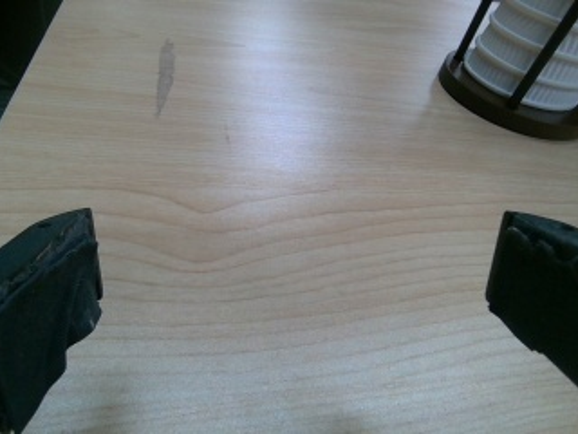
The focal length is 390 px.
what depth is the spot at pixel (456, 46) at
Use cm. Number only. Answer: 36.1
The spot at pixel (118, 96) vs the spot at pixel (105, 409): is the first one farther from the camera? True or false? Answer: true
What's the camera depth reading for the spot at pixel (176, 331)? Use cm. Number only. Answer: 12.0
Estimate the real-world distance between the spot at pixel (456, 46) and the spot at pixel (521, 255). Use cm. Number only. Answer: 33.6
